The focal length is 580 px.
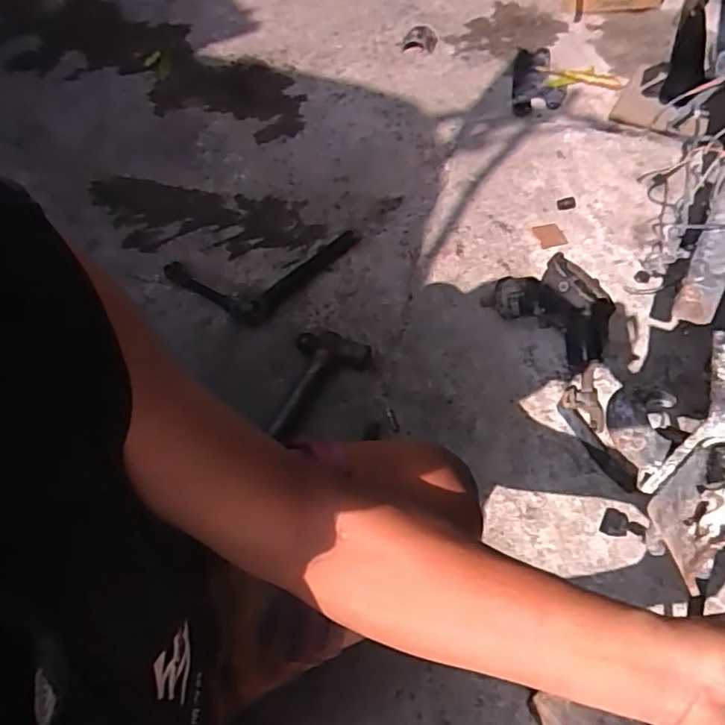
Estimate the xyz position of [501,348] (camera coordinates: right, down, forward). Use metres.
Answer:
(0.215, -0.021, 0.894)

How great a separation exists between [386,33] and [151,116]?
601 mm

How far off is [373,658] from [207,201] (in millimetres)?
856

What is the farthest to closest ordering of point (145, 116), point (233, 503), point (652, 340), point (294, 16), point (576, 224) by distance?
point (294, 16), point (145, 116), point (576, 224), point (652, 340), point (233, 503)

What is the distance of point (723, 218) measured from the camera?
60.0 cm

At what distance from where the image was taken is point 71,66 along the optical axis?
1358 mm

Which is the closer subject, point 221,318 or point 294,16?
point 221,318

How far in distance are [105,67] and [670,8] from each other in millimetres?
1441

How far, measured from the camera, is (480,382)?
865mm

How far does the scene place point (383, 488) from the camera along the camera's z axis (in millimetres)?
407

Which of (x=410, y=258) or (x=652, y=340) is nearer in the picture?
(x=652, y=340)

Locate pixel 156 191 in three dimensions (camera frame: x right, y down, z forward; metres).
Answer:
(-0.407, -0.338, 1.144)

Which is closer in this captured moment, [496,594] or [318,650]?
[496,594]

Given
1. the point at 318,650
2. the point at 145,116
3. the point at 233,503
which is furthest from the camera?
the point at 145,116

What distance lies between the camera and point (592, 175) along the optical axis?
43.24 inches

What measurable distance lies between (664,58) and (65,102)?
1411 millimetres

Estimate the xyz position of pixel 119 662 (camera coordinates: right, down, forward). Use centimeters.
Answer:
(-12.0, 14.8, 28.6)

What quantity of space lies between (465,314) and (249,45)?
93.9 cm

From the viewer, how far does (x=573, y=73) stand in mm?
1344

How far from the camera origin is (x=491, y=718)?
0.663 meters

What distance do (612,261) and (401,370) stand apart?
1.375 feet

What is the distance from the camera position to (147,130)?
1.257 m

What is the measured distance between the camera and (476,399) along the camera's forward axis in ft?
2.796
